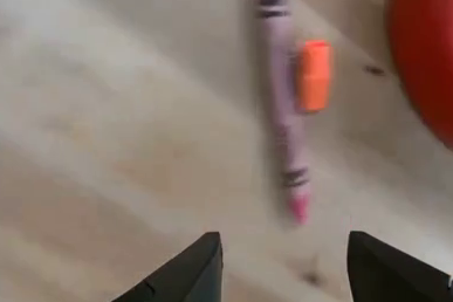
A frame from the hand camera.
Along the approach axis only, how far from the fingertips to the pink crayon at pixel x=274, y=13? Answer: ~4.8 cm
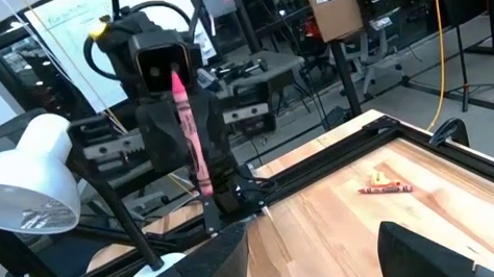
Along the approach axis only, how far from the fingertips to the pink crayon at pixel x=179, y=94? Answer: ~13.9 cm
